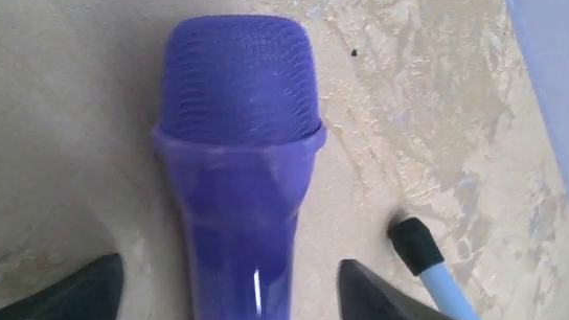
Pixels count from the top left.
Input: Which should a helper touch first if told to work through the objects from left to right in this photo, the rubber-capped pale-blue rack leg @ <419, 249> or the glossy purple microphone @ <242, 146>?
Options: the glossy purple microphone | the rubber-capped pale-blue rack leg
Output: the glossy purple microphone
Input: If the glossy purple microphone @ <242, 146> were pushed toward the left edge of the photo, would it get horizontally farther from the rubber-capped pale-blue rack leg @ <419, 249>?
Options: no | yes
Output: yes
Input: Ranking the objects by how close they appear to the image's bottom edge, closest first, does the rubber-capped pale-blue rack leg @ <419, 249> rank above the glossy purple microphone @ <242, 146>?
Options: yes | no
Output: yes
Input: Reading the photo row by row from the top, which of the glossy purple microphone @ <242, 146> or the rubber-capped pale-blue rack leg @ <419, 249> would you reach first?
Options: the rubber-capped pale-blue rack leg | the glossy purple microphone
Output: the glossy purple microphone
